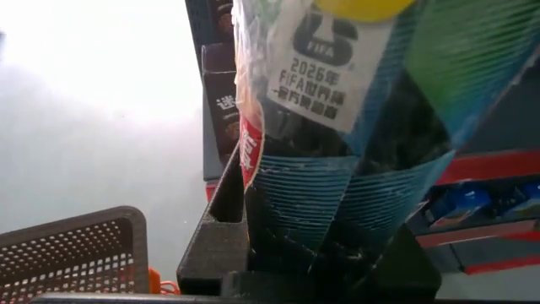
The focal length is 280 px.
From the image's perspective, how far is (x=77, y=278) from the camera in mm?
388

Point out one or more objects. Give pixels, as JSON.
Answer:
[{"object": "can", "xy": [337, 126]}]

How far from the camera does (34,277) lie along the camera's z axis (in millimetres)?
384

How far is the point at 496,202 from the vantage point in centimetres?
44.1

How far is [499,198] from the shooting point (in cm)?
43.9

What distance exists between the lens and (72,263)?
0.392 m

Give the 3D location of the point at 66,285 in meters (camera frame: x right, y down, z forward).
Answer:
(-0.287, 0.182, 0.385)

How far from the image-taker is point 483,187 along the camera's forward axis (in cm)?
43.7

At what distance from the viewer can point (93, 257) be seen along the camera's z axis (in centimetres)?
39.5

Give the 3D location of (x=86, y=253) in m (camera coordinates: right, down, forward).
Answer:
(-0.262, 0.140, 0.390)

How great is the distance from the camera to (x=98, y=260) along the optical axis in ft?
1.309
